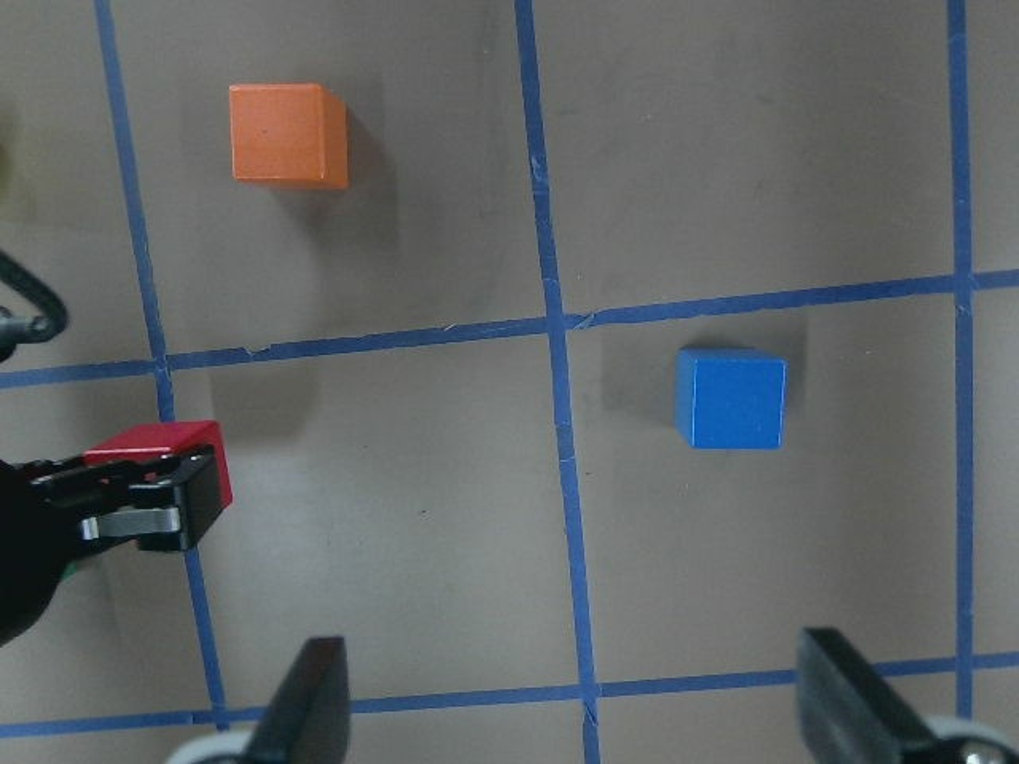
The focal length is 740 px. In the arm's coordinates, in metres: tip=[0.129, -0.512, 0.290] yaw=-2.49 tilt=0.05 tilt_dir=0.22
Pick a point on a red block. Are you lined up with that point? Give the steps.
Red block: at (147, 441)
Spot straight below the gripper: (557, 433)
Gap right in the picture ≈ -0.195 m
Gap up in the picture ≈ 0.016 m
Picture right, in the arm's axes = (cos(yaw), sin(yaw)) = (cos(-2.49), sin(-2.49)) = (-0.795, -0.606)
Picture up, in the arm's axes = (-sin(yaw), cos(yaw)) = (0.606, -0.795)
Move = gap right * picture right + gap up * picture up = -0.195 * (-0.795, -0.606) + 0.016 * (0.606, -0.795) = (0.165, 0.105) m
Target = tip + move = (0.129, -0.512) + (0.165, 0.105) = (0.294, -0.407) m
Distance to move = sqrt(0.165^2 + 0.105^2) = 0.196 m
Lined up (within 0.02 m)? 0.196 >= 0.02, so no
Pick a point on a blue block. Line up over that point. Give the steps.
Blue block: at (730, 390)
Spot straight below the gripper: (557, 433)
Gap right in the picture ≈ 0.091 m
Gap up in the picture ≈ 0.030 m
Picture right, in the arm's axes = (cos(yaw), sin(yaw)) = (cos(-2.49), sin(-2.49)) = (-0.795, -0.606)
Picture up, in the arm's axes = (-sin(yaw), cos(yaw)) = (0.606, -0.795)
Move = gap right * picture right + gap up * picture up = 0.091 * (-0.795, -0.606) + 0.030 * (0.606, -0.795) = (-0.054, -0.079) m
Target = tip + move = (0.129, -0.512) + (-0.054, -0.079) = (0.075, -0.591) m
Distance to move = sqrt((-0.054)^2 + (-0.079)^2) = 0.096 m
Lined up before moving (within 0.02 m)? 0.096 >= 0.02, so no
